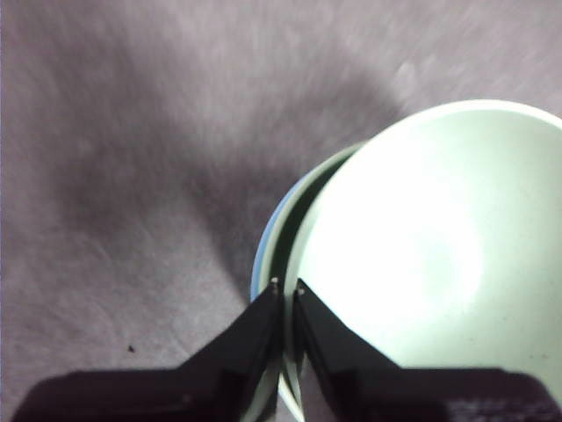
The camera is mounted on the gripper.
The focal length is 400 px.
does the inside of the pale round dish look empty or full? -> the part of it in view looks empty.
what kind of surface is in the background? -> a mottled grey-brown surface
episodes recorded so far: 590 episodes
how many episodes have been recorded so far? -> 590 episodes
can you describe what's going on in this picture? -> a dark gripper at the bottom of the view is at the rim of a pale green bowl, which is tilted over at least one other bowl. another rim with a bluish edge shows underneath on the left. everything is over a mottled grey-brown surface.
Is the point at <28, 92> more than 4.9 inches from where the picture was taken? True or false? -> True.
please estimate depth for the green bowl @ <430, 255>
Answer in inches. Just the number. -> 6.8
